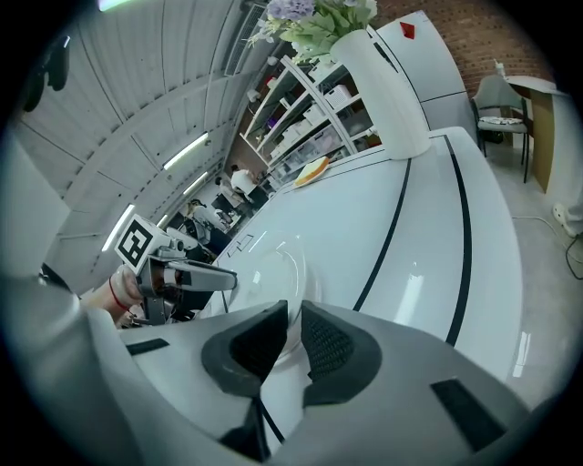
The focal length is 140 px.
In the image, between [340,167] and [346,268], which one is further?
[340,167]

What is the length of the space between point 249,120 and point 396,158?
4151 mm

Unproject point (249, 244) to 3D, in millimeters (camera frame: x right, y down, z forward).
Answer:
(-146, 34, 432)

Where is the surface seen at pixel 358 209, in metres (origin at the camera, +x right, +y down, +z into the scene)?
(0.098, -0.037, 0.196)

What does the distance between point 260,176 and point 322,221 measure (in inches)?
189.32

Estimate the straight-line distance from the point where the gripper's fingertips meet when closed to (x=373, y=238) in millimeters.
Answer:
116

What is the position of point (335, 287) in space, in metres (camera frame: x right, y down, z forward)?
(0.044, 0.056, 0.136)

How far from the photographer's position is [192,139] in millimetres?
2598

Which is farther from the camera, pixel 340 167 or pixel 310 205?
pixel 340 167

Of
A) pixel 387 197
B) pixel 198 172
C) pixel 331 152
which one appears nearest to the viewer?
pixel 387 197

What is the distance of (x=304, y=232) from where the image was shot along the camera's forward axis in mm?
252

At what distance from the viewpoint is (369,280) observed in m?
0.116

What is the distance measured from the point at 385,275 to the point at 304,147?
8.104 ft

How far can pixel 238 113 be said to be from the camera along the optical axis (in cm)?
278.0

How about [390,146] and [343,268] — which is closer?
[343,268]

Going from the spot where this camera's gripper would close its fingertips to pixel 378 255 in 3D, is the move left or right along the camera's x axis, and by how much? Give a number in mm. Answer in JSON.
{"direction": "right", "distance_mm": 93}

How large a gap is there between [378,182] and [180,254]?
1.214 feet

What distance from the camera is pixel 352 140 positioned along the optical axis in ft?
5.115

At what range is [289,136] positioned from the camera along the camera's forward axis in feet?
6.748

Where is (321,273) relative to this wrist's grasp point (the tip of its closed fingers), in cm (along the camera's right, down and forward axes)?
(4.0, -0.5, 5.5)

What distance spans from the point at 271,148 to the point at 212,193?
3415 millimetres

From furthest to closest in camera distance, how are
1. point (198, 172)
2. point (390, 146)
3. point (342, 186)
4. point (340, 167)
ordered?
point (198, 172), point (340, 167), point (342, 186), point (390, 146)

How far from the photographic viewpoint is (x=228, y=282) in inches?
7.36

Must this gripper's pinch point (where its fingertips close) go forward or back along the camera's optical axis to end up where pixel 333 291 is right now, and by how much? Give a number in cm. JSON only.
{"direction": "forward", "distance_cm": 2.8}

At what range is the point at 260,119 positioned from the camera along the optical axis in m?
2.258

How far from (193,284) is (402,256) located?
252 mm

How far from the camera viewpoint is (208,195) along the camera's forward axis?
16.681 feet
